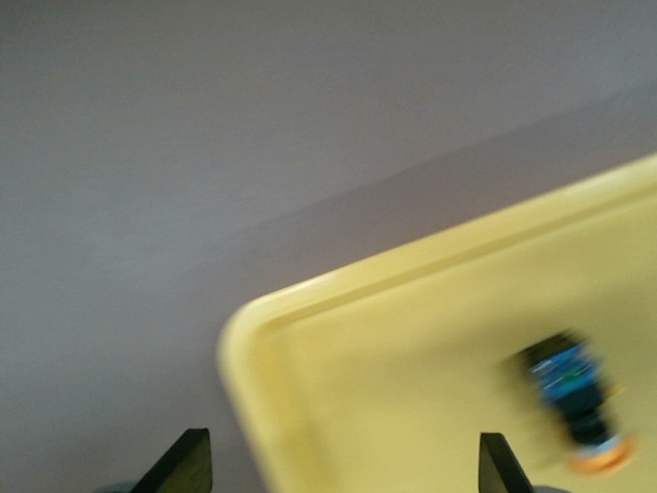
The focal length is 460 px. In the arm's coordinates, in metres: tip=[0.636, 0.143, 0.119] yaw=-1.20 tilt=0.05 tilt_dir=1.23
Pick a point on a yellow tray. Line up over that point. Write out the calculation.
Yellow tray: pixel (368, 373)
Spot straight below the gripper: (368, 357)
Offset right in the picture ≈ 0.000 m
Offset up in the picture ≈ -0.009 m
Picture right, in the arm's axes = (cos(yaw), sin(yaw)) = (cos(-1.20), sin(-1.20)) = (0.362, -0.932)
Picture up, in the arm's axes = (-sin(yaw), cos(yaw)) = (0.932, 0.362)
Move = offset right · picture right + offset up · picture up = 0.000 · (0.362, -0.932) + (-0.009) · (0.932, 0.362) = (-0.008, -0.003) m
New position = tip + move = (0.636, 0.143) + (-0.008, -0.003) = (0.628, 0.140) m
Length of the move = √((-0.008)² + (-0.003)²) = 0.009 m
Lined up to begin with (within 0.02 m)? 0.009 < 0.02, so yes
